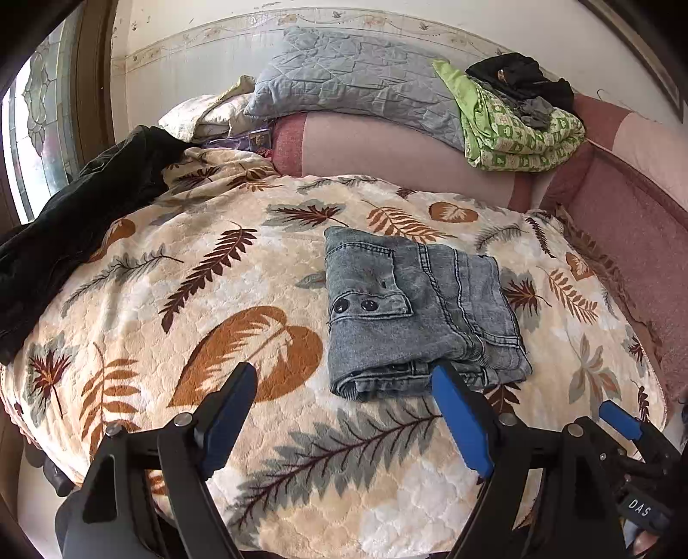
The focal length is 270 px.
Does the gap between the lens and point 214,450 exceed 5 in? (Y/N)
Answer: N
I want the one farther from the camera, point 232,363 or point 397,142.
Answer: point 397,142
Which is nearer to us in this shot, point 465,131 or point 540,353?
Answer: point 540,353
